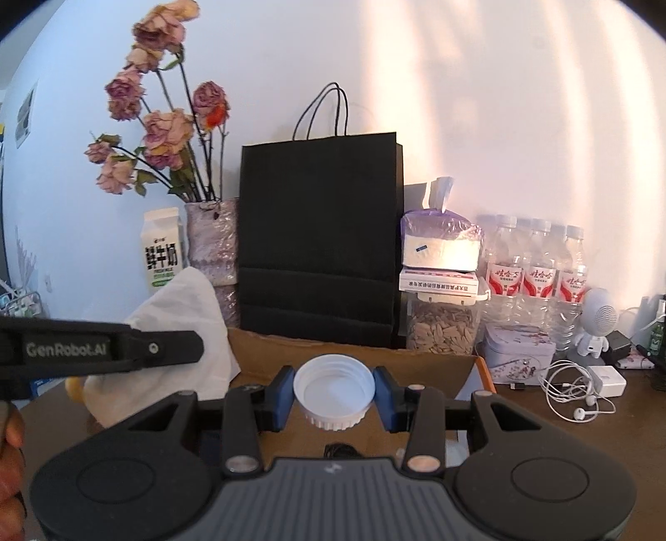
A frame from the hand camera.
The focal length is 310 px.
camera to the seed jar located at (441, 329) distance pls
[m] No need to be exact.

About 0.41 m.

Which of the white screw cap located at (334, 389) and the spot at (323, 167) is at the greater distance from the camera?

The farther one is the spot at (323, 167).

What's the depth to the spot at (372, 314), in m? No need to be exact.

Depth: 0.44 m.

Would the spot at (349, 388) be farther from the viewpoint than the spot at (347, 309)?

nope

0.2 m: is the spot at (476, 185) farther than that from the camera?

yep

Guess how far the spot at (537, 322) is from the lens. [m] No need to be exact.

Looks like 0.43 m.

